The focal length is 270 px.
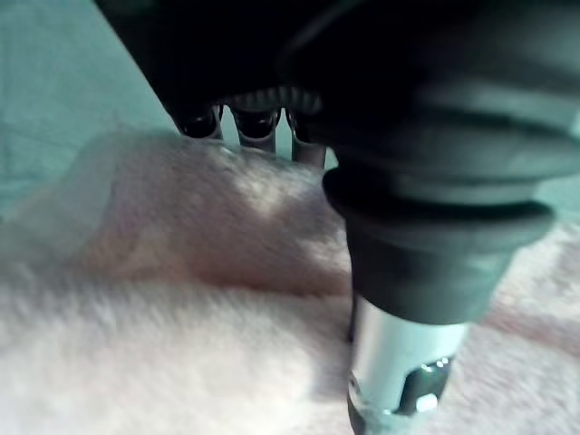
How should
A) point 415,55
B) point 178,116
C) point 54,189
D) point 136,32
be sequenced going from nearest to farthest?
point 415,55
point 136,32
point 178,116
point 54,189

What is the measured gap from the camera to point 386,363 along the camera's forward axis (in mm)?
87

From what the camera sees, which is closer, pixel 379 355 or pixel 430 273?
pixel 430 273

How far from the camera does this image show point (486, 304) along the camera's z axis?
0.072 metres

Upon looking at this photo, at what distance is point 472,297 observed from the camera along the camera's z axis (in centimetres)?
6.6

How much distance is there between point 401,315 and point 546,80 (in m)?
0.055

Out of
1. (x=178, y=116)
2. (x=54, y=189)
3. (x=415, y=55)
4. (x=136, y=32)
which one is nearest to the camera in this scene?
(x=415, y=55)

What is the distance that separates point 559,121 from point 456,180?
0.020 metres

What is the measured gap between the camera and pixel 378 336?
0.262ft

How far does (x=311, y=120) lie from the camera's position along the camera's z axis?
6.7cm

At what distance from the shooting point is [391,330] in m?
0.075

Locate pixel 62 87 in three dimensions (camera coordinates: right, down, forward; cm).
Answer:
(-13.4, -7.9, 15.5)

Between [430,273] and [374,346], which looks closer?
[430,273]

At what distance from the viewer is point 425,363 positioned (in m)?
0.085

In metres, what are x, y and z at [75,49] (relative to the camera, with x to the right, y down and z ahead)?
(-0.129, -0.103, 0.158)

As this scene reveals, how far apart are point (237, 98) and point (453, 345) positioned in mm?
100

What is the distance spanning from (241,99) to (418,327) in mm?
84

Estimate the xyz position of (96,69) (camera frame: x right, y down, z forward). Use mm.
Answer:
(-115, -89, 155)

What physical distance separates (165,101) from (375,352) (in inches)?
4.25

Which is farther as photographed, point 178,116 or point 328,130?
point 178,116

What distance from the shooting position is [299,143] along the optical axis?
0.116 m

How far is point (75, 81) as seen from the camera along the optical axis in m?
0.155

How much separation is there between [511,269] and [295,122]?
0.358 ft
